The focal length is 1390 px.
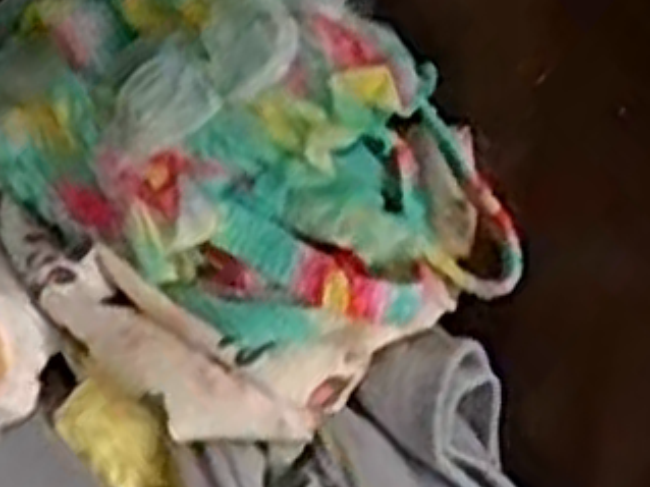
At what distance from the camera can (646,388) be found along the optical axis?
55.6 cm

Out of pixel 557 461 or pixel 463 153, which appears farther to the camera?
pixel 557 461

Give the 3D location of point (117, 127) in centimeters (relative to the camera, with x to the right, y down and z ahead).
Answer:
(-7.1, -4.0, 47.6)

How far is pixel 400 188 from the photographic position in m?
0.489

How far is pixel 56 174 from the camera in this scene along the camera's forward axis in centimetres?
49.0

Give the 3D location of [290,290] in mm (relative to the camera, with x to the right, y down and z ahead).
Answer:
(-11, 15, 456)

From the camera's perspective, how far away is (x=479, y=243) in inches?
19.74

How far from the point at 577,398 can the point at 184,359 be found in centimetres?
20.5

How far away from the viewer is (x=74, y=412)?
1.534 feet

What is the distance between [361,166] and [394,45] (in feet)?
0.142

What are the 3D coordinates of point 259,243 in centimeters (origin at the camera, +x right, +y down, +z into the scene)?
(-2.1, 0.0, 45.7)

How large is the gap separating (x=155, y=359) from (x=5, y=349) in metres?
0.050

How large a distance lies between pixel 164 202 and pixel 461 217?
0.109 m

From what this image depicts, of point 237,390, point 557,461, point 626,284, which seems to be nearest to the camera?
point 237,390

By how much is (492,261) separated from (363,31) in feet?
0.309

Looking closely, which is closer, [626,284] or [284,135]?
[284,135]

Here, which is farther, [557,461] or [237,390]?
[557,461]

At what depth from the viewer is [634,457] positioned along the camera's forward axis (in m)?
0.578

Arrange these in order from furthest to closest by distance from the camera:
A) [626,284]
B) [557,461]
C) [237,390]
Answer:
[557,461], [626,284], [237,390]

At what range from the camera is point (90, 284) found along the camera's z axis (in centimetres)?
46.8

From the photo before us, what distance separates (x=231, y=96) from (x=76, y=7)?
9.0 cm

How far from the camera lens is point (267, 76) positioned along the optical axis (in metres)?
0.461

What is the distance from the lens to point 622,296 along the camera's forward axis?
21.93 inches
